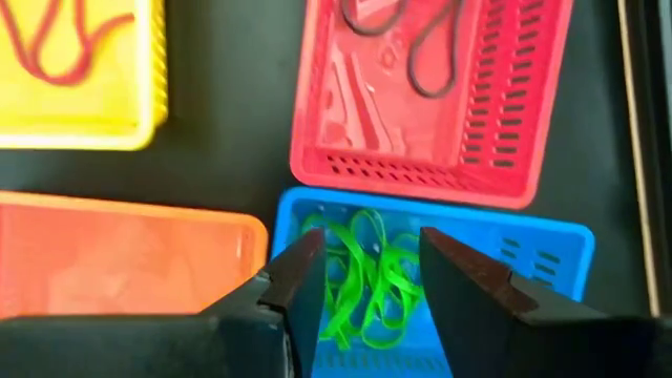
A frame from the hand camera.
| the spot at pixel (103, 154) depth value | 185 millimetres |
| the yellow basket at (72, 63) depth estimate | 171 millimetres |
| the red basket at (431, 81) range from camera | 200 millimetres |
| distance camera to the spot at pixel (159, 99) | 150 millimetres |
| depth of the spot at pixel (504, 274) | 72 millimetres |
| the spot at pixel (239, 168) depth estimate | 195 millimetres |
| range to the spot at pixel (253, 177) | 196 millimetres |
